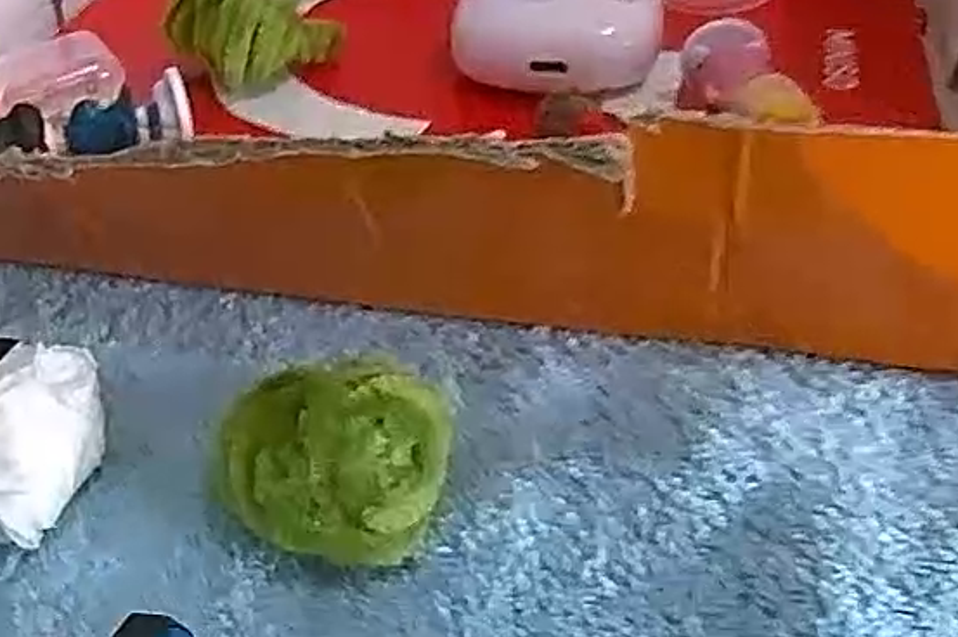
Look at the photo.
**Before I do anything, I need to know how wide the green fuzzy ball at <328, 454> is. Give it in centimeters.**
Something like 3.4 centimeters.

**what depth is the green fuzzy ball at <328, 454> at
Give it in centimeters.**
Depth: 14.3 centimeters.

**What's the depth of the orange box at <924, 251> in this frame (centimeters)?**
Maybe 15.9 centimeters.

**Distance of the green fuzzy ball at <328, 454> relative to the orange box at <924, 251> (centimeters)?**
9.3 centimeters or so.

